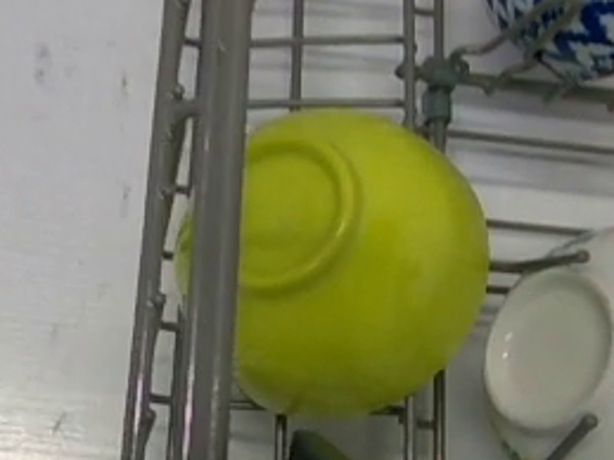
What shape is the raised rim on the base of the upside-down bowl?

A round ring

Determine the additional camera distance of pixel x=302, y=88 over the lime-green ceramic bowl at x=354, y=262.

14 centimeters

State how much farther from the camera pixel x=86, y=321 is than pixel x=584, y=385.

9 centimeters

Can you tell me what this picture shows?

A yellow-green bowl sits upside down in a metal wire rack, with a white dish and a blue-and-white patterned piece partly visible on the right.

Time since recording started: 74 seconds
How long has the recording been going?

74 seconds

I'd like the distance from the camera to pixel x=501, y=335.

34 centimeters

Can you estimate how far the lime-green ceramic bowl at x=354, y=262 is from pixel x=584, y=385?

8 centimeters

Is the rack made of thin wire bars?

Yes, it is.

